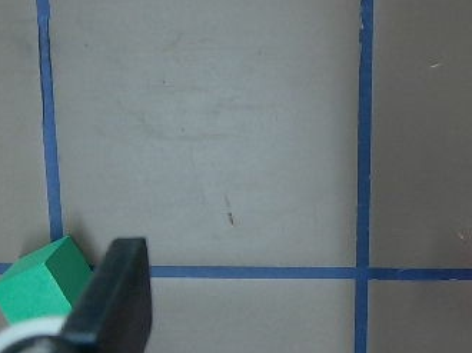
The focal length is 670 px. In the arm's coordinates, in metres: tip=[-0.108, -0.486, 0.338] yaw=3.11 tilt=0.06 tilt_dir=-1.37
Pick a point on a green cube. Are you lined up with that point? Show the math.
Green cube: pixel (42, 286)
Going straight down, the gripper lands at: (332, 70)
Offset right in the picture ≈ -0.209 m
Offset up in the picture ≈ -0.148 m
Picture right, in the arm's axes = (cos(yaw), sin(yaw)) = (cos(3.11), sin(3.11)) = (-1.000, 0.032)
Picture up, in the arm's axes = (-sin(yaw), cos(yaw)) = (-0.032, -1.000)
Move = offset right * picture right + offset up * picture up = -0.209 * (-1.000, 0.032) + (-0.148) * (-0.032, -1.000) = (0.214, 0.141) m
Target = tip + move = (-0.108, -0.486) + (0.214, 0.141) = (0.106, -0.345) m
Distance to move = sqrt(0.214^2 + 0.141^2) = 0.256 m
Lined up (within 0.02 m)? 0.256 >= 0.02, so no
